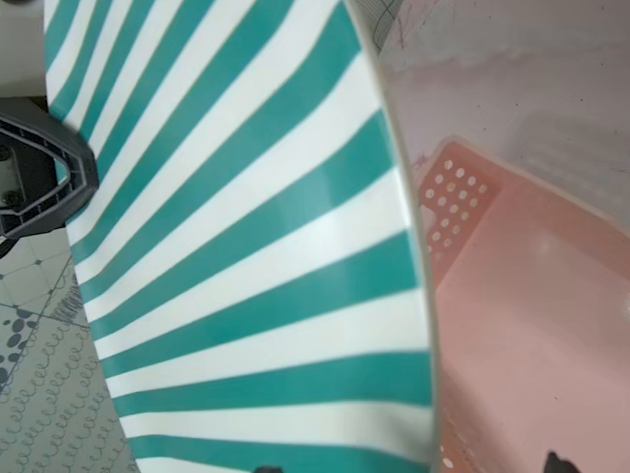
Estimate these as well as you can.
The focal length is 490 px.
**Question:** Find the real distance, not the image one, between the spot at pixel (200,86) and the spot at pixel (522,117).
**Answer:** around 0.409 meters

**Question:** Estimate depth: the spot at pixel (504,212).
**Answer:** around 0.433 meters

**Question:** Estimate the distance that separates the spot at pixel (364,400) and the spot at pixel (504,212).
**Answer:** around 0.369 meters

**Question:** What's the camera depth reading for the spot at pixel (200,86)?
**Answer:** around 0.134 meters

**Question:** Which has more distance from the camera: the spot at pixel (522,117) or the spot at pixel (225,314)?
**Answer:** the spot at pixel (522,117)

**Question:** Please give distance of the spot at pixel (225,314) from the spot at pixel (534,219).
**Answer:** around 0.333 meters

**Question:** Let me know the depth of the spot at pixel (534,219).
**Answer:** around 0.400 meters

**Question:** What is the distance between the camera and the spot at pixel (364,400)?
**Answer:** around 0.109 meters

